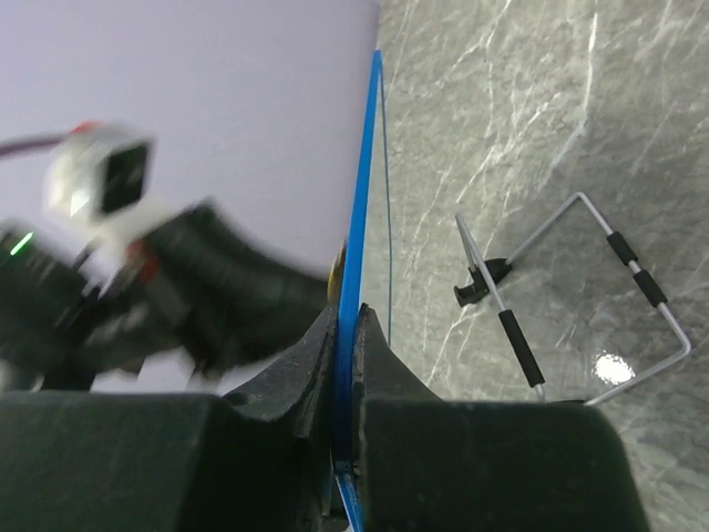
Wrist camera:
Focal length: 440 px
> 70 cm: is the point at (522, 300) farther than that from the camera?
No
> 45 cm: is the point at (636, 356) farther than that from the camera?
No
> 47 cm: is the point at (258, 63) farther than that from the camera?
Yes
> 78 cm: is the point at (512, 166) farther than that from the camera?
No
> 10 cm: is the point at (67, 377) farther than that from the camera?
Yes
